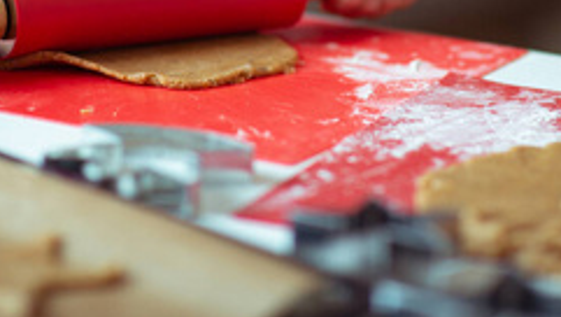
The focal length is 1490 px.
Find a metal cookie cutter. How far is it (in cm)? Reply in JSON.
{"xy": [154, 164], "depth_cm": 70.5}
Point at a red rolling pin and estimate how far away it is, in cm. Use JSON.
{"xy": [133, 1], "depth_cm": 89.8}
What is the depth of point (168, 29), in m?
0.920
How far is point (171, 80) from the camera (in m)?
0.853
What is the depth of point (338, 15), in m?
1.061
